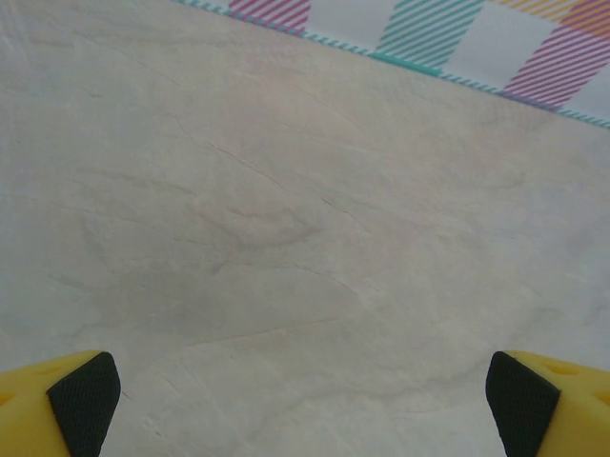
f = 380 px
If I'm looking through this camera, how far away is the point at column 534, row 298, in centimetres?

30.4 cm.

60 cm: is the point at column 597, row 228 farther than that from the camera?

No.

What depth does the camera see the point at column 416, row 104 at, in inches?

15.7 in.

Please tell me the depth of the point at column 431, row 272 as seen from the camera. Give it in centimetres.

29.1 cm.

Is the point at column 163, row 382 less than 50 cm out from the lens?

Yes.

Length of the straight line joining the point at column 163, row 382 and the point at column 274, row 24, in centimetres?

38.9 cm.

